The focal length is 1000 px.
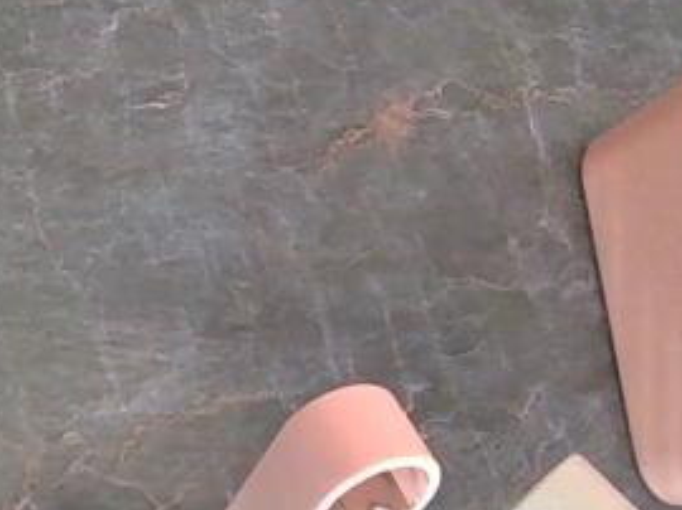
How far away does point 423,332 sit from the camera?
252mm

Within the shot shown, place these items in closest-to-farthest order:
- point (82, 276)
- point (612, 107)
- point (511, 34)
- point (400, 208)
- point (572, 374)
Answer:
point (82, 276), point (400, 208), point (572, 374), point (511, 34), point (612, 107)

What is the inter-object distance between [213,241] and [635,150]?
0.455 ft

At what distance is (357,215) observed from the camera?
249mm

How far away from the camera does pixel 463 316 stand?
0.264 metres

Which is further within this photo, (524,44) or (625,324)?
(524,44)

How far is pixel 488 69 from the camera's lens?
303mm

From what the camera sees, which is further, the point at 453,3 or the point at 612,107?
the point at 612,107

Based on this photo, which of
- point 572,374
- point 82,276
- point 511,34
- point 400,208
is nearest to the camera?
point 82,276

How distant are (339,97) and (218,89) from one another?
0.038 meters

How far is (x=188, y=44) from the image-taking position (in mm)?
230

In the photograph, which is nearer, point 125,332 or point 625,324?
point 125,332

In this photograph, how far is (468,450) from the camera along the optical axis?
0.251 meters

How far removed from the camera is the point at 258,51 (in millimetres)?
244

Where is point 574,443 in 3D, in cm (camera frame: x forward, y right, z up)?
(28.0, 6.6, -5.3)

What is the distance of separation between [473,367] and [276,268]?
2.56 inches

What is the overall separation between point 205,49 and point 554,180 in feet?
0.409

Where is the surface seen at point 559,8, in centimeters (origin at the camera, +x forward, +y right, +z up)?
(33.8, 7.2, 8.1)

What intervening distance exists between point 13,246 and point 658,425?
0.620 feet

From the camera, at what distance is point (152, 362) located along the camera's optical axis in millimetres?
199

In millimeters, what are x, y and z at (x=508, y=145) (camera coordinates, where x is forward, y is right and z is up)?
(298, 49, 32)

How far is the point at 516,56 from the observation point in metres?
0.313

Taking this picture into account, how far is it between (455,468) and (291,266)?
0.066 metres
